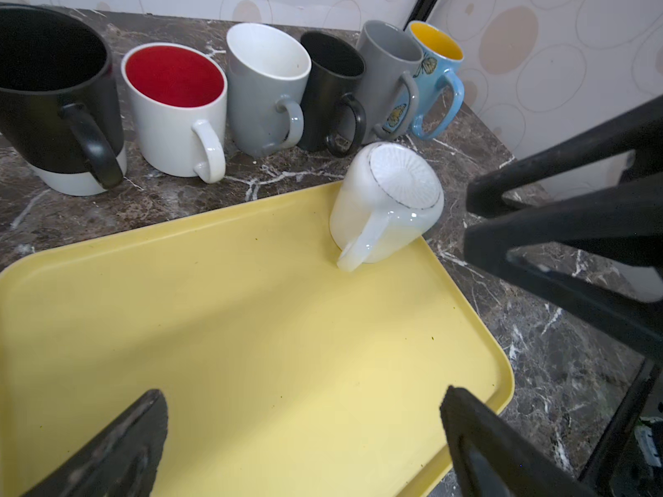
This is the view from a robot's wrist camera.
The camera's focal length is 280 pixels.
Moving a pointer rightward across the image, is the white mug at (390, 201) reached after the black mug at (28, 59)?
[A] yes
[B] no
[A] yes
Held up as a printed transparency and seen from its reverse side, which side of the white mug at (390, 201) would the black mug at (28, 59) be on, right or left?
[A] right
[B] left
[A] right
